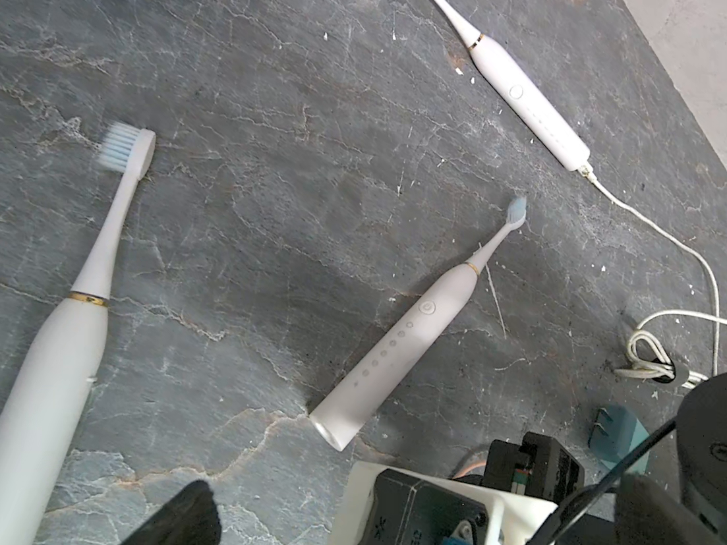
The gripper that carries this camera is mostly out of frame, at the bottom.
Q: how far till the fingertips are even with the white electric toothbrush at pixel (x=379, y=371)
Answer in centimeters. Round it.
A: ~13 centimeters.
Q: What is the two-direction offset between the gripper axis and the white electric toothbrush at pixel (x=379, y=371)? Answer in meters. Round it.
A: 0.02 meters left; 0.07 meters down.
